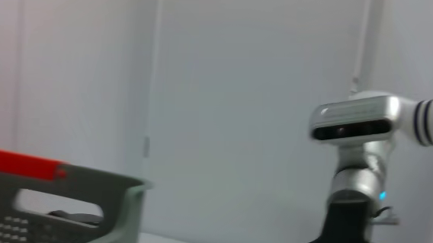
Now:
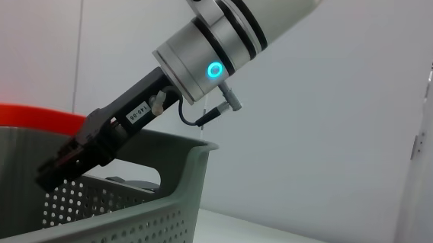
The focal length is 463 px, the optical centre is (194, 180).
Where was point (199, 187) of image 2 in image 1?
[137, 222]
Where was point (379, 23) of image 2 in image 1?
[304, 59]
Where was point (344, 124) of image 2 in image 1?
[277, 151]
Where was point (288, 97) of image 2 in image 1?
[226, 125]
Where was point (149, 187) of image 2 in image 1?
[92, 220]
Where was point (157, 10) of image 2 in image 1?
[98, 47]
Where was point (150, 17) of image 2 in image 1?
[91, 54]
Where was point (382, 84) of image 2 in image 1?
[309, 114]
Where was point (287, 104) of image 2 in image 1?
[225, 133]
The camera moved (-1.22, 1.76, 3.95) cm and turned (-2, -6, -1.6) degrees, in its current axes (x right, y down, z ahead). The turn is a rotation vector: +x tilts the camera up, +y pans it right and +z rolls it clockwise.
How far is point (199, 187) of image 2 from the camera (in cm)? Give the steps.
Same point in image 1: (137, 222)
Lens distortion: small
Without the rotation = (137, 222) rotated by (2, 6, 1.6) degrees = (185, 205)
Parallax in y = 205 - 187 = 18 px
Pixels from centre = 205 - 180 = 25 px
Depth = (focal length * move down - pixels from centre * move ahead) / parallax = (463 * 1.76 - 25 * 3.95) / 18 = (814.88 - 98.75) / 18 = 716.13 / 18 = 39.8 cm
